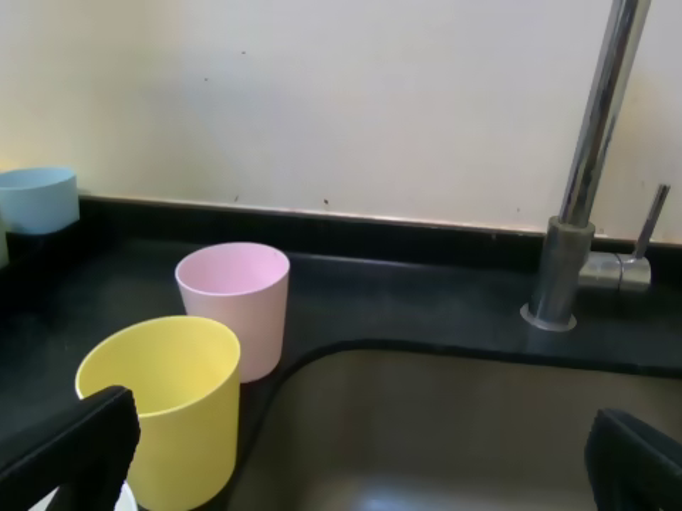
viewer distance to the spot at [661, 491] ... 3 in
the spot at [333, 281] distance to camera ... 18 in
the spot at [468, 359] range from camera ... 15 in
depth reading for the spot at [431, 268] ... 19 in
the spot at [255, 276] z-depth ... 14 in
